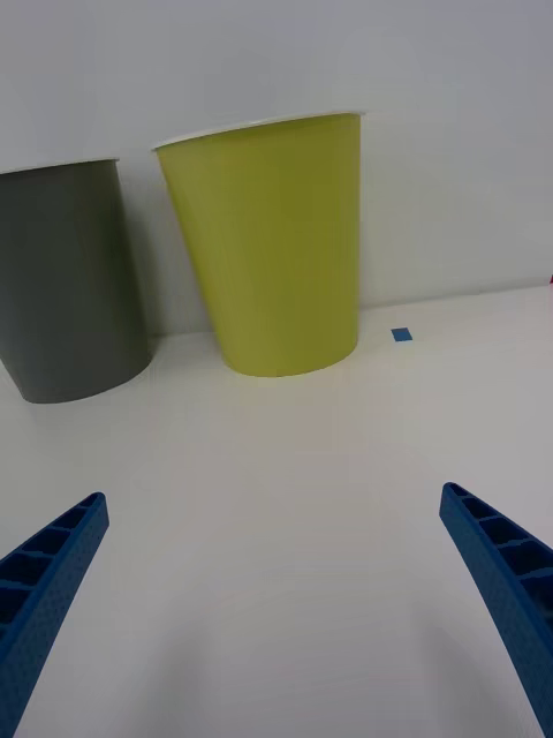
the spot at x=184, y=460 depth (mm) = 360
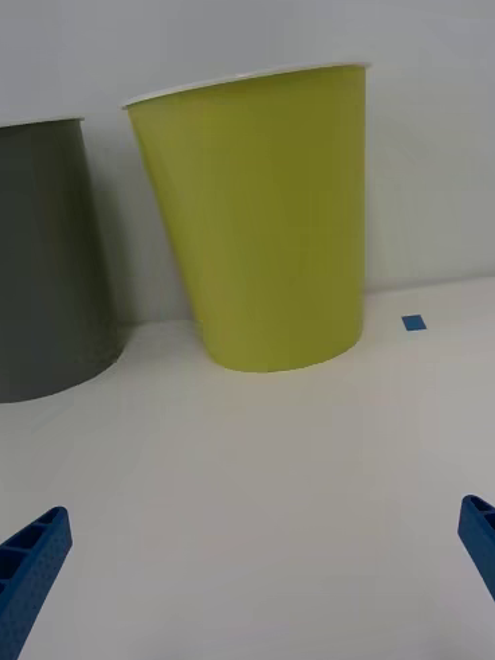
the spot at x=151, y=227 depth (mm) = 608
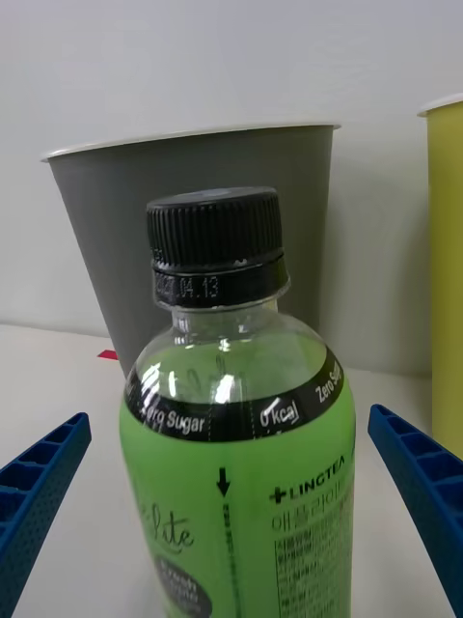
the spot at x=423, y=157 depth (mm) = 304
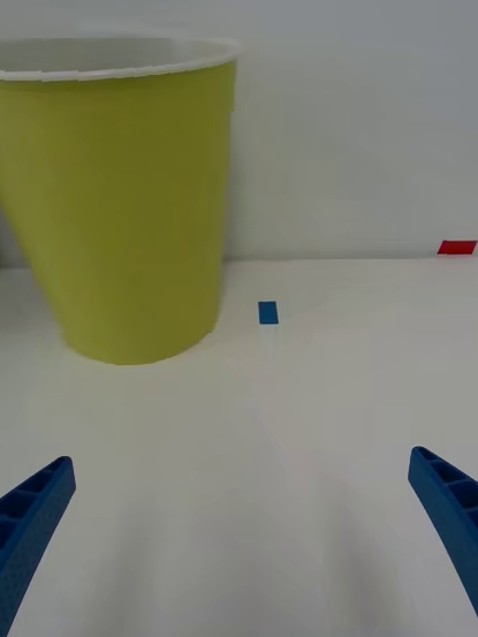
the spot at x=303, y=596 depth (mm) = 248
